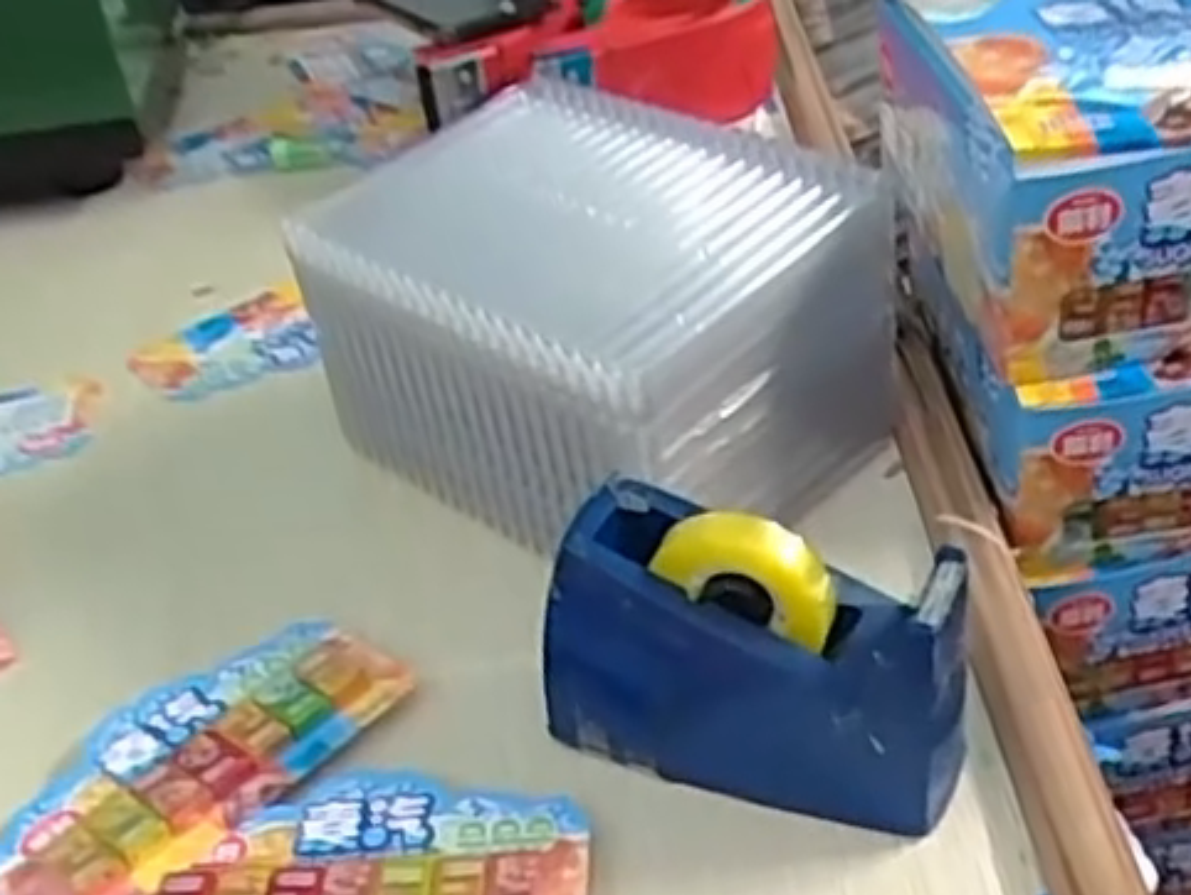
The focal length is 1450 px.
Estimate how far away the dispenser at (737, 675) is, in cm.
46.9
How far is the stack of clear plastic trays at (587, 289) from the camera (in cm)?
59.8
